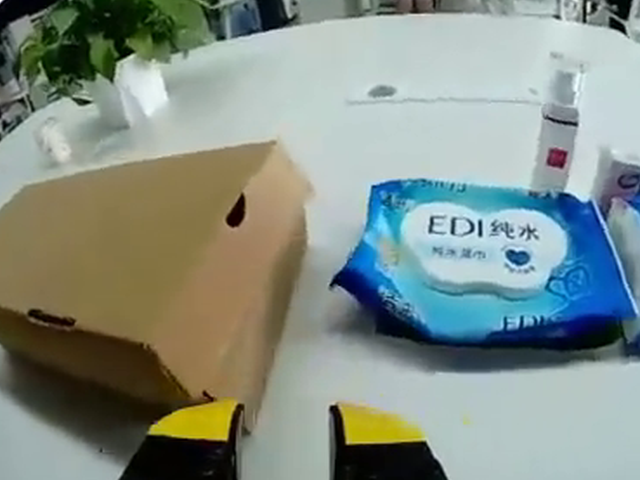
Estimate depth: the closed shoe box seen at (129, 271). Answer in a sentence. It's about 14.4 centimetres away.
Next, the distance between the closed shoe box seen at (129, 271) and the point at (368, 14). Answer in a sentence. My estimate is 346.1 centimetres.
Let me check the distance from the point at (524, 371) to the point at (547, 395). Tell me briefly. Roughly 2.1 centimetres.
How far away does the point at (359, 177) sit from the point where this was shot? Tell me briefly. 33.6 centimetres.
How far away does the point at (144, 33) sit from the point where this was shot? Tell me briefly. Close to 48.7 centimetres.
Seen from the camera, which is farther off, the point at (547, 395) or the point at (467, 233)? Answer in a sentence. I think the point at (467, 233).
